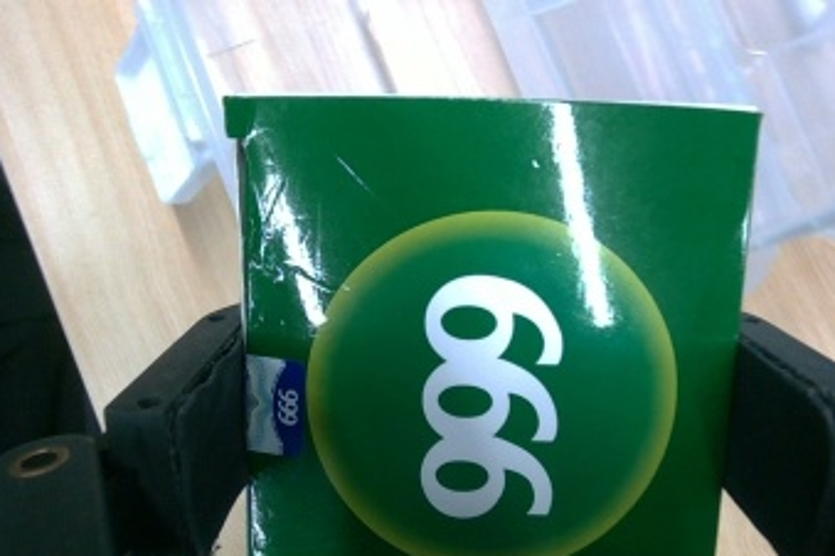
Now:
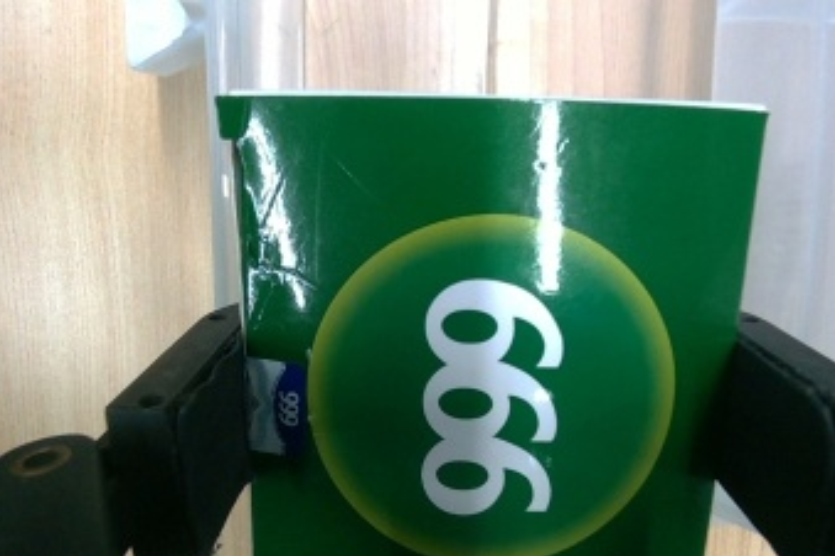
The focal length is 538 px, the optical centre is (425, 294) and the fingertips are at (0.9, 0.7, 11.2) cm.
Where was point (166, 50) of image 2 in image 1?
[188, 179]
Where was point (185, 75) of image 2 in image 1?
[202, 197]
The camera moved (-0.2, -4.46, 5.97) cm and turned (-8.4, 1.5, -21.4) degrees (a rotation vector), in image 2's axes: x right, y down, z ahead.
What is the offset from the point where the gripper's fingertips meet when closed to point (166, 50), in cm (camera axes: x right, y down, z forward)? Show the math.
Same point in image 1: (188, 179)
Lens distortion: small
With the camera's turn undone = (188, 179) rotated by (8.4, -1.5, 21.4) degrees = (235, 5)
Shift in x = 235 - 166 = 69 px
Pixels from centre = 235 - 425 = -190 px
Depth = (focal length * move right - pixels from centre * move ahead) / shift = (538 * (-0.2) - (-190) * 5.97) / 69 = (-107.6 - (-1134.3)) / 69 = 1026.7 / 69 = 14.9 cm
Right of the camera = (x - centre x) * depth / focal length = (166 - 425) * 14.9 / 538 = -7.2 cm
Down from the camera = (y - centre y) * depth / focal length = (50 - 294) * 14.9 / 538 = -6.8 cm
Offset = (right, down, depth) - fingertips = (-7.2, -6.8, 14.9) - (0.9, 0.7, 11.2) = (-8.1, -7.5, 3.7) cm
Would the fingertips close on that exact spot? no
